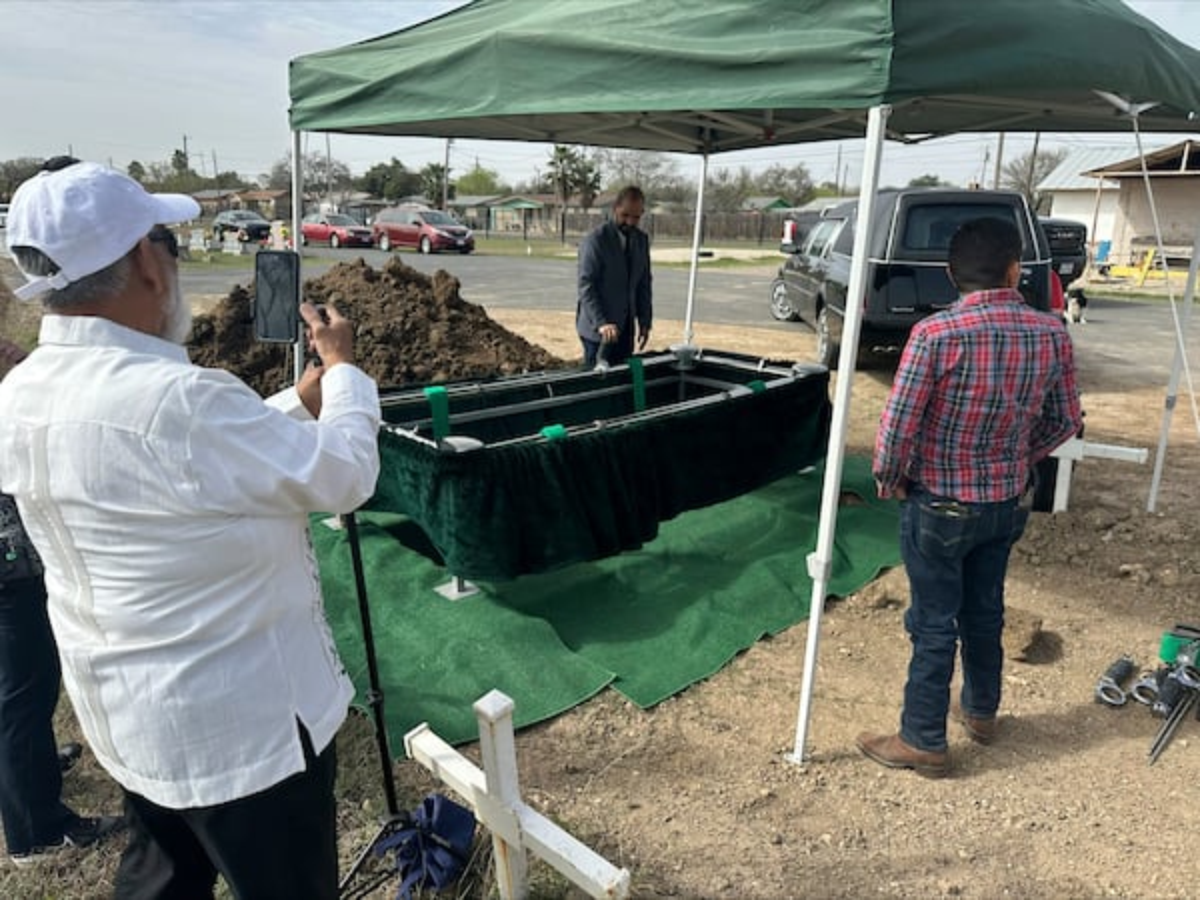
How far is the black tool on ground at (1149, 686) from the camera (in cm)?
312.1
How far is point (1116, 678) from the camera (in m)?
3.215
